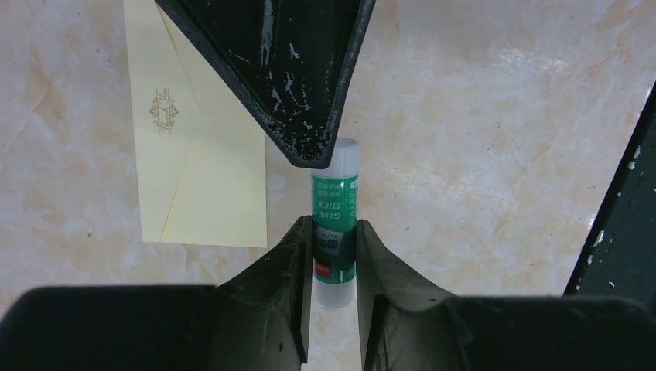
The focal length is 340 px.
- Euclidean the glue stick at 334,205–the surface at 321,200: 0.005 m
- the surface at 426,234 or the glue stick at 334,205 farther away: the surface at 426,234
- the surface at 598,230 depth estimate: 0.254 m
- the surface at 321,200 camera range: 0.130 m
